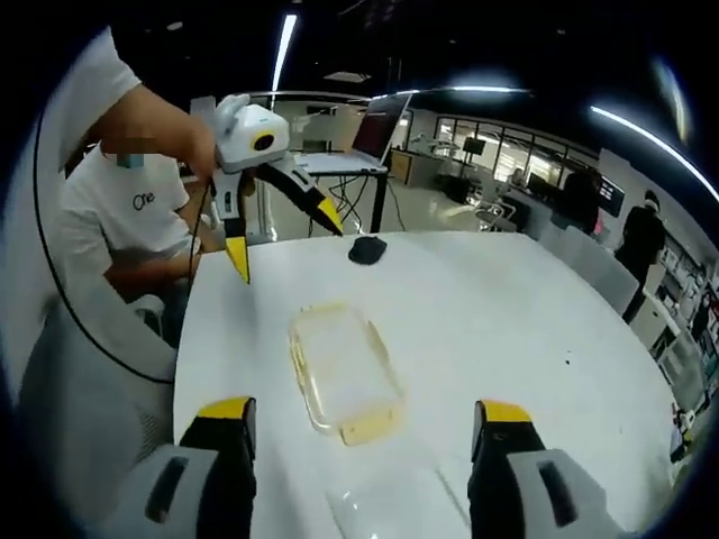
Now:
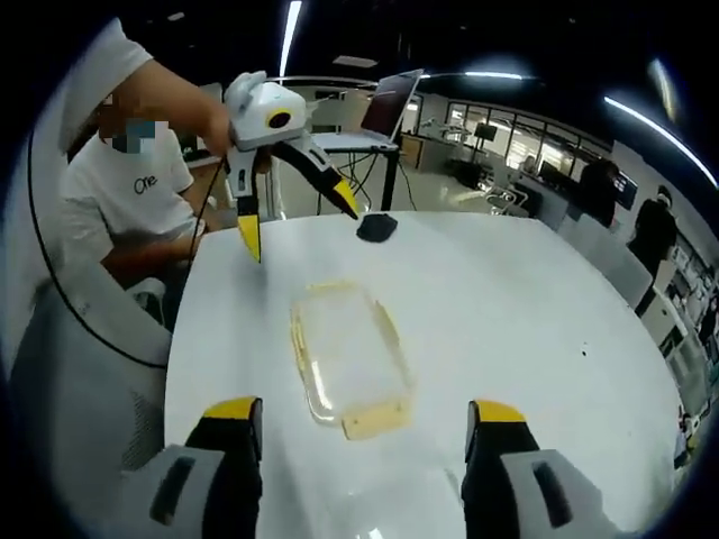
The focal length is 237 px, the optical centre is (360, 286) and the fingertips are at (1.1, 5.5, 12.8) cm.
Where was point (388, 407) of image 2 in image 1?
[381, 416]
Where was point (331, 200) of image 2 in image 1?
[316, 219]
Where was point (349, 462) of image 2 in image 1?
[347, 465]
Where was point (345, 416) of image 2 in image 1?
[343, 424]
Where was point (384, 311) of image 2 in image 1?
[375, 330]
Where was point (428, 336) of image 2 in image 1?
[417, 351]
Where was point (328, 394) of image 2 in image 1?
[326, 406]
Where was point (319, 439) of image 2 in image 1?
[319, 446]
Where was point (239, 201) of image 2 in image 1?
[226, 223]
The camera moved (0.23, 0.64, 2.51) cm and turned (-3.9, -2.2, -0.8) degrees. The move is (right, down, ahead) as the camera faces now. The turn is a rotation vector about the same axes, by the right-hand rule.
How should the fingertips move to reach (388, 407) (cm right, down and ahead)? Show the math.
Match in image 1: (381, 416)
Lens distortion: too large to triangulate
Depth ≈ 20.5 cm
Right of the camera ≈ 2.7 cm
Down from the camera ≈ 11.6 cm
Offset = (right, down, depth) − fingertips = (2.7, 11.6, 20.5) − (1.1, 5.5, 12.8) = (1.6, 6.1, 7.7) cm
Between the fingers? no
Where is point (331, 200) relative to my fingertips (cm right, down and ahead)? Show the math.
Match in image 1: (316, 219)
Lens distortion: too large to triangulate
Depth ≈ 25.7 cm
Right of the camera ≈ -3.2 cm
Down from the camera ≈ -9.9 cm
Offset = (right, down, depth) − fingertips = (-3.2, -9.9, 25.7) − (1.1, 5.5, 12.8) = (-4.3, -15.4, 12.9) cm
Between the fingers? no
